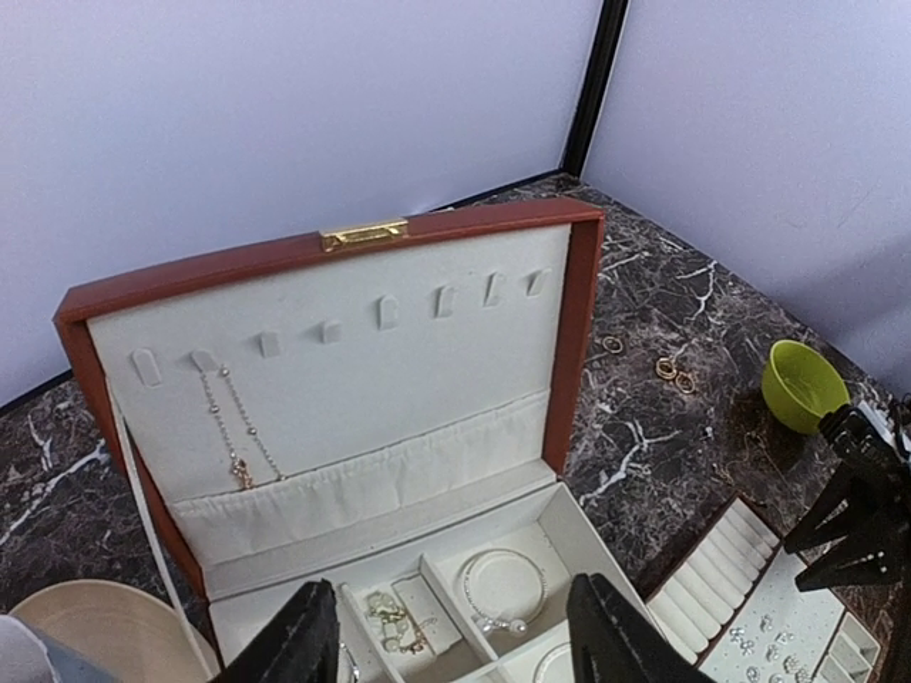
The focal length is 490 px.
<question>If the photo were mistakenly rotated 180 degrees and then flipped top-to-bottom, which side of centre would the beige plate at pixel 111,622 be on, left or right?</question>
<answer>Right</answer>
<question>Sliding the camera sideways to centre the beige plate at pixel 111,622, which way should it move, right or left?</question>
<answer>Left</answer>
